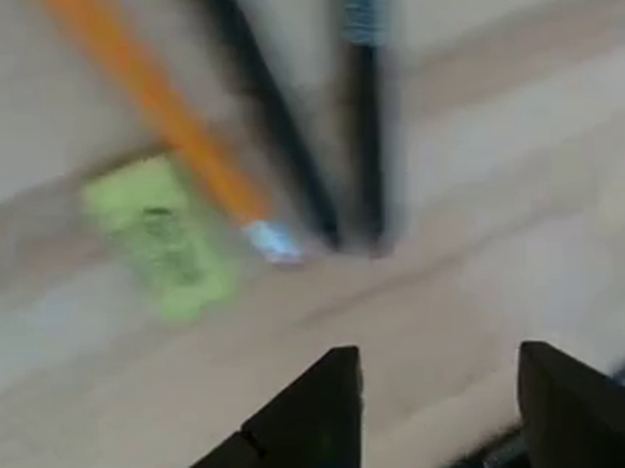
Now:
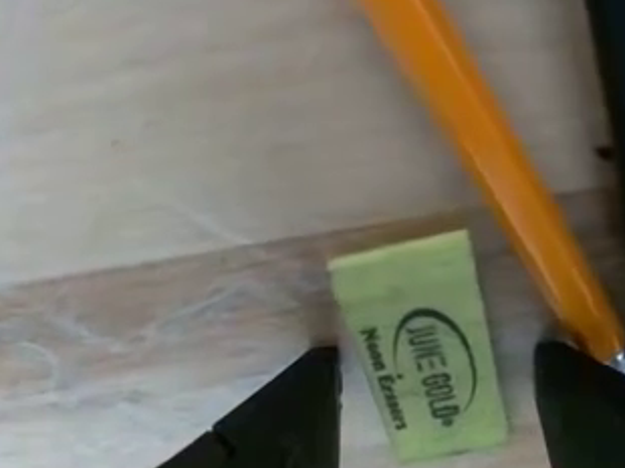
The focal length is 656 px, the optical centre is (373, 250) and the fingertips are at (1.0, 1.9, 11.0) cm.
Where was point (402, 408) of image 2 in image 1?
[157, 281]
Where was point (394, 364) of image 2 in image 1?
[142, 250]
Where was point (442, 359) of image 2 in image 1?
[172, 241]
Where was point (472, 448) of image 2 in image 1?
[213, 299]
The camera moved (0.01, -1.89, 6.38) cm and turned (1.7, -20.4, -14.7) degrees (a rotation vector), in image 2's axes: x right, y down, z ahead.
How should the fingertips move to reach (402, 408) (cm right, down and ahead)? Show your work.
In image 1: (157, 281)
Lens distortion: small
Corrected for the turn = (157, 281) rotated by (-1.7, 20.4, 14.7) degrees = (392, 274)
Shift in y = 274 − 408 = -134 px
Pixels from centre = 274 − 250 = 24 px
Depth = (focal length × move down − pixels from centre × move ahead) / shift = (656 × (-1.89) − 24 × 6.38) / (-134) = (-1239.84 − 153.12) / (-134) = -1392.96 / (-134) = 10.4 cm
Right of the camera = (x − centre x) × depth / focal length = (402 − 373) × 10.4 / 656 = 0.5 cm
Down from the camera = (y − centre y) × depth / focal length = (408 − 250) × 10.4 / 656 = 2.5 cm
Offset = (right, down, depth) − fingertips = (0.5, 2.5, 10.4) − (1.0, 1.9, 11.0) = (-0.5, 0.6, -0.6) cm
Between the fingers? yes
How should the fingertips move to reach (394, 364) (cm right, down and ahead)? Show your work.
In image 1: (142, 250)
Lens distortion: small
Corrected for the turn = (142, 250) rotated by (-1.7, 20.4, 14.7) degrees = (387, 243)
Shift in y = 243 − 364 = -121 px
Pixels from centre = 243 − 250 = -7 px
Depth = (focal length × move down − pixels from centre × move ahead) / shift = (656 × (-1.89) − (-7) × 6.38) / (-121) = (-1239.84 − (-44.66)) / (-121) = -1195.18 / (-121) = 9.9 cm
Right of the camera = (x − centre x) × depth / focal length = (394 − 373) × 9.9 / 656 = 0.3 cm
Down from the camera = (y − centre y) × depth / focal length = (364 − 250) × 9.9 / 656 = 1.7 cm
Offset = (right, down, depth) − fingertips = (0.3, 1.7, 9.9) − (1.0, 1.9, 11.0) = (-0.7, -0.2, -1.1) cm
Between the fingers? yes
